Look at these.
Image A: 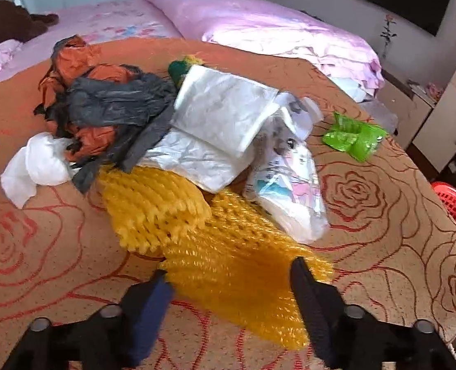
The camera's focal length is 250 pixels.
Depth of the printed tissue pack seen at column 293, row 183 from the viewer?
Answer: Approx. 12.5 centimeters
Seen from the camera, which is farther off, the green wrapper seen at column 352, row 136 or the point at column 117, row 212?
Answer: The green wrapper seen at column 352, row 136
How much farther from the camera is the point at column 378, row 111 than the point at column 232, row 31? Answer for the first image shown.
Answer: Approx. 42.7 centimeters
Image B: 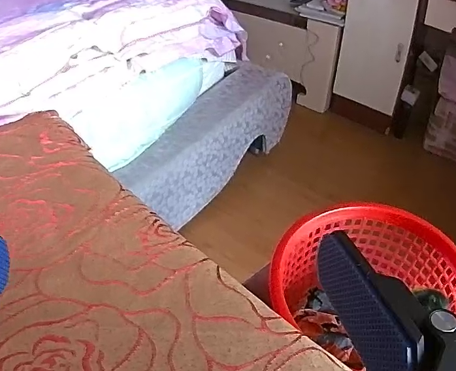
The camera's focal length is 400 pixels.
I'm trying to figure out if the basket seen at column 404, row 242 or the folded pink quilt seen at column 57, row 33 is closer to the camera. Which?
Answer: The basket
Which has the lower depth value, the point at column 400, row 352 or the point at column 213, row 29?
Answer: The point at column 400, row 352
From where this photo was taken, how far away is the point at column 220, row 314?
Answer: Approx. 25.1 centimeters
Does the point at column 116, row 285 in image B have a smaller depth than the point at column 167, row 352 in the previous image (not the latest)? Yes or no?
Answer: No
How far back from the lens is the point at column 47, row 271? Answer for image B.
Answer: Approx. 25.8 centimeters
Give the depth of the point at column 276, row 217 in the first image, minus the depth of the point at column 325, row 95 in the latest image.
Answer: -153.0 centimeters
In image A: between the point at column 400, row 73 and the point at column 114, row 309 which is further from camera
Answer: The point at column 400, row 73
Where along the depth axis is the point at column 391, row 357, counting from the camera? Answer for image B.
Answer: Approx. 7.8 centimeters
